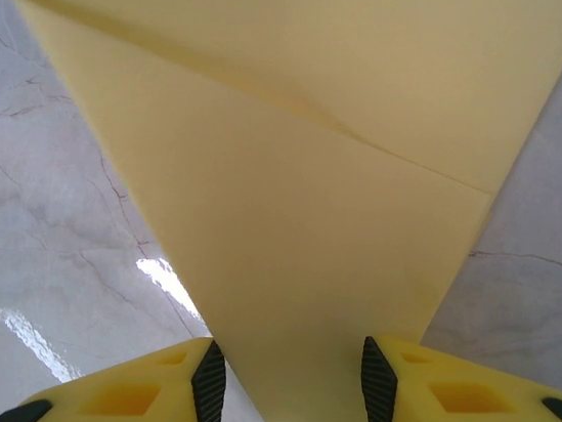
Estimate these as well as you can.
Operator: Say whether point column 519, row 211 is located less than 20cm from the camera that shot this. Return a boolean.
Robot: True
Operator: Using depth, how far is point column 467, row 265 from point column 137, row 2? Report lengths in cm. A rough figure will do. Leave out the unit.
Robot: 11
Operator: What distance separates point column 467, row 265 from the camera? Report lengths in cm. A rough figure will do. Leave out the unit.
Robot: 9
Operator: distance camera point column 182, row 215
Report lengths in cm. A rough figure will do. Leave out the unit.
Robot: 11
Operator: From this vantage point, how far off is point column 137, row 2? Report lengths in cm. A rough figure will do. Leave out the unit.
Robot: 11
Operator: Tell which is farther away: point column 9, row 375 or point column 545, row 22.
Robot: point column 9, row 375
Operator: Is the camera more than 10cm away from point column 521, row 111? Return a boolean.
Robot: False
